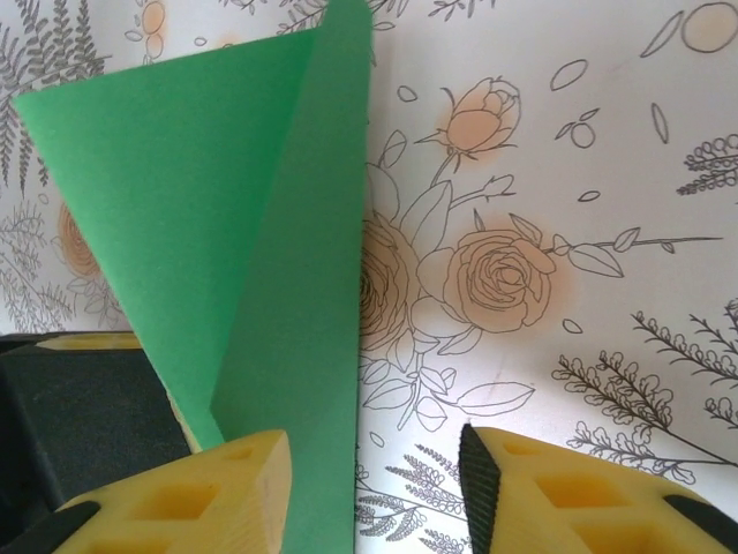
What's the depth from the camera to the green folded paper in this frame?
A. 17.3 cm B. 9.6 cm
B
